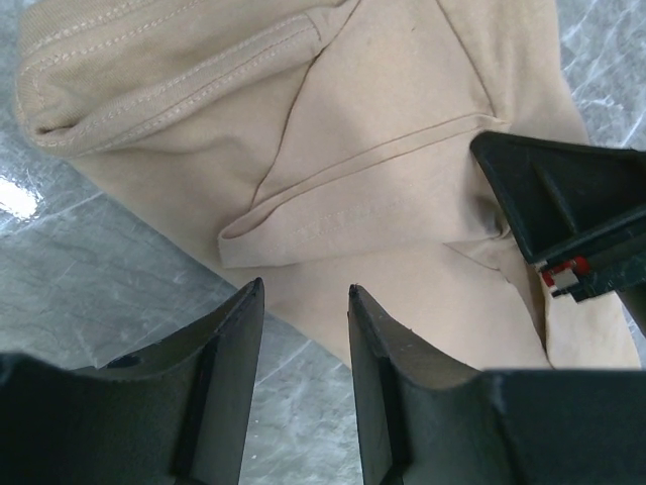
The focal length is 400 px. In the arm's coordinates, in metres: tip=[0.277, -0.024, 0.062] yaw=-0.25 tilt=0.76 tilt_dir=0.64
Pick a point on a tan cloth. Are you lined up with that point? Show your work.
Tan cloth: at (288, 136)
Going straight down, the gripper lands at: (262, 257)
Offset right in the image ~ 0.017 m
Offset up in the image ~ 0.054 m
Image right, in the arm's axes = (cos(yaw), sin(yaw)) = (cos(-0.25), sin(-0.25)) = (0.969, -0.247)
Image up, in the arm's axes = (-sin(yaw), cos(yaw)) = (0.247, 0.969)
Move = offset right * image right + offset up * image up = 0.017 * (0.969, -0.247) + 0.054 * (0.247, 0.969) = (0.030, 0.048) m
New position = tip + move = (0.277, -0.024) + (0.030, 0.048) = (0.307, 0.024) m
Length of the move = sqrt(0.030**2 + 0.048**2) = 0.057 m
Lined up (within 0.02 m)? 0.057 >= 0.02, so no
